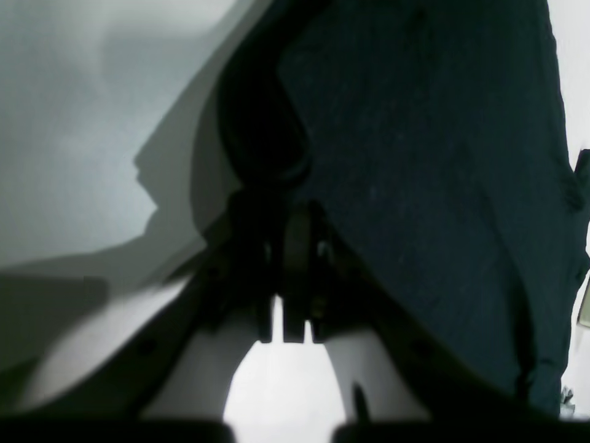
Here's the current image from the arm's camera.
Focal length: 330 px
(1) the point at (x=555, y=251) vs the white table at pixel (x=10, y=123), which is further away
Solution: That would be the point at (x=555, y=251).
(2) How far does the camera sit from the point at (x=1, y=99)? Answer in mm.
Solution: Estimated at 72 mm.
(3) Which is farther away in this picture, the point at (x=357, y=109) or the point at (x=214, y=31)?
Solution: It's the point at (x=357, y=109).
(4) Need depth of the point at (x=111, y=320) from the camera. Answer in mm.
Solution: The camera is 94 mm from the point at (x=111, y=320).
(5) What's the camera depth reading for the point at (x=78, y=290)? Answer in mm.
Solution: About 88 mm.
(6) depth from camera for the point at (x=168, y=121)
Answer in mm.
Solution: Estimated at 97 mm.
